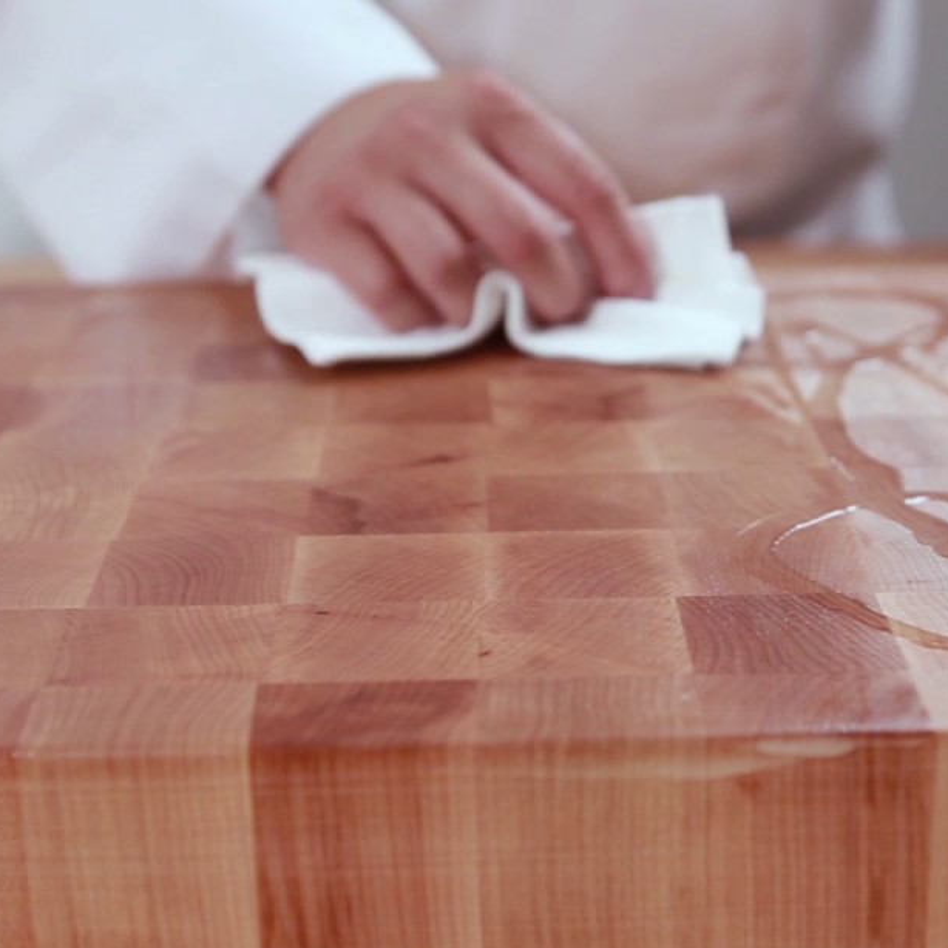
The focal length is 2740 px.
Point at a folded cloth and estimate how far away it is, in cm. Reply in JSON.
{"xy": [604, 335], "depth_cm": 82.4}
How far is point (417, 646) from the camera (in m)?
0.613
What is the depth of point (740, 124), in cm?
105.8
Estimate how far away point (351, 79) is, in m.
0.909
